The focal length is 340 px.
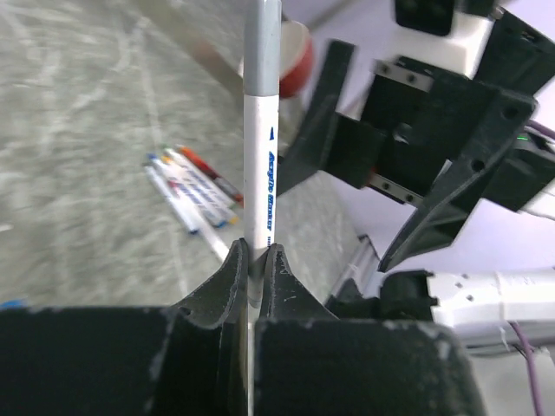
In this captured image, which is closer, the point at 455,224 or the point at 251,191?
the point at 251,191

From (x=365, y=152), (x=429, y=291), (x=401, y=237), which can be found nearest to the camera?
(x=401, y=237)

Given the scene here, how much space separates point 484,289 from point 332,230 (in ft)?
0.920

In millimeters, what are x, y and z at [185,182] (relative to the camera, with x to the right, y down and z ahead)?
(-98, -30, 364)

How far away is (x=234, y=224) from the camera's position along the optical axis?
16.54 inches

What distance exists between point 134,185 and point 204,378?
1.002 ft

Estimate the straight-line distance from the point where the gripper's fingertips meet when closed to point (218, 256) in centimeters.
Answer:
23.6

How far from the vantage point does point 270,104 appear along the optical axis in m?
0.113

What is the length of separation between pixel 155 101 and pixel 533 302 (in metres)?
0.501

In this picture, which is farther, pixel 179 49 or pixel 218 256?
pixel 179 49

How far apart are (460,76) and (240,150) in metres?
0.327

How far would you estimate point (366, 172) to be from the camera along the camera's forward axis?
0.263m

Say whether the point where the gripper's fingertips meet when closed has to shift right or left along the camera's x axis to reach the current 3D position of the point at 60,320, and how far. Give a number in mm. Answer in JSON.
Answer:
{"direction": "left", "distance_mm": 16}

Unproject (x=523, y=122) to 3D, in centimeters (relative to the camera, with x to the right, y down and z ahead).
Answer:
(13.4, -4.8, 18.3)

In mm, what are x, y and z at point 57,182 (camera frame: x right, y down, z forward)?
(-171, -22, 263)

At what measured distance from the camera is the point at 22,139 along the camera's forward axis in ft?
0.834

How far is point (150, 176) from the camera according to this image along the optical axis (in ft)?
1.111

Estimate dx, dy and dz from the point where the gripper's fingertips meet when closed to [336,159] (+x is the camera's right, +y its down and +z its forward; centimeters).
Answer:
(5.5, -5.9, 12.5)

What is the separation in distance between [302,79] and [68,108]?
11.56 inches

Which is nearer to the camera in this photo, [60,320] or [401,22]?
[60,320]

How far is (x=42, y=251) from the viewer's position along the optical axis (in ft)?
0.780

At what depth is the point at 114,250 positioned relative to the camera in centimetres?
28.1

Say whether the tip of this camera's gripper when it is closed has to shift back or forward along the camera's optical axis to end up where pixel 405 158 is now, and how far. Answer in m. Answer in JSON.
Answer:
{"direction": "forward", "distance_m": 0.098}

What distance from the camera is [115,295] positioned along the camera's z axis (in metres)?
0.269

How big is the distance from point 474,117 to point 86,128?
0.307 meters

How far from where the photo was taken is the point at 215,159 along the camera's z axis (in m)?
0.434

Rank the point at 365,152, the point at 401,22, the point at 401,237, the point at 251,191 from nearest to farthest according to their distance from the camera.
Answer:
the point at 251,191
the point at 401,237
the point at 401,22
the point at 365,152
